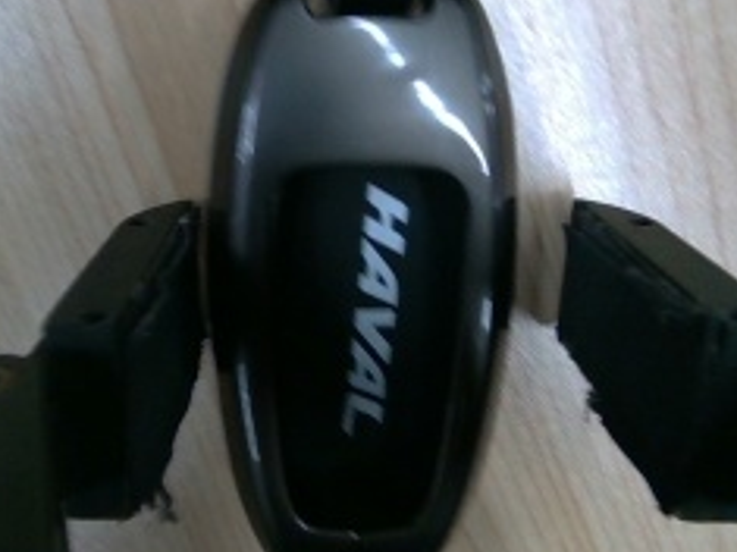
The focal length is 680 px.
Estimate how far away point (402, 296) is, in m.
0.085
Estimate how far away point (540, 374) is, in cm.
11.2
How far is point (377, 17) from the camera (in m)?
0.079
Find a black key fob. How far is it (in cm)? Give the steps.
Pixel: (362, 208)
Opposite edges: (205, 279), (509, 279)
Span in pixels = 509 − 205 = 304 px
True span ≈ 3.8 cm
Depth = focal length × true span / span in pixels = 680 × 3.8 / 304 = 8.5 cm
